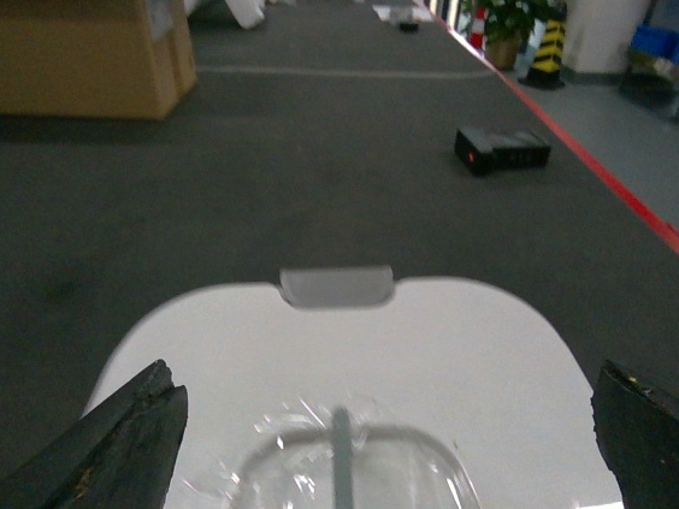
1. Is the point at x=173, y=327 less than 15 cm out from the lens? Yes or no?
No
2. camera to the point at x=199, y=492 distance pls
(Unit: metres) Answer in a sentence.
From where the picture was taken, the point at x=199, y=492 is about 0.181 m away.
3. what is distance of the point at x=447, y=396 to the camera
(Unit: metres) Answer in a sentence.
The point at x=447, y=396 has a depth from the camera of 0.217 m.
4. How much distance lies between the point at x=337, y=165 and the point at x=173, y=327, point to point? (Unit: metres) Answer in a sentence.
Going straight from the point at x=337, y=165 to the point at x=173, y=327 covers 0.597 m.
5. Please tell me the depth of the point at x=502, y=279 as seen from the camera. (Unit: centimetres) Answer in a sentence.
The point at x=502, y=279 is at a depth of 56.8 cm.
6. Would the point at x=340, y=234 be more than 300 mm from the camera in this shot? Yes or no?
Yes
